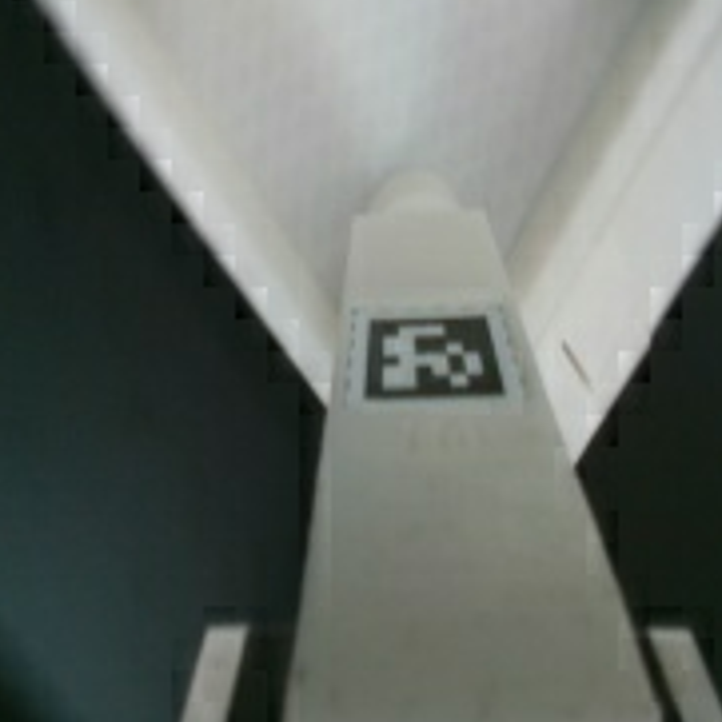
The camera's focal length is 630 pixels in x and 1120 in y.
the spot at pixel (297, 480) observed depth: 194 millimetres
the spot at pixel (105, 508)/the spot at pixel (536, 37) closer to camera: the spot at pixel (536, 37)
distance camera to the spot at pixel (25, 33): 173 millimetres
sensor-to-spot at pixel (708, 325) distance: 183 millimetres
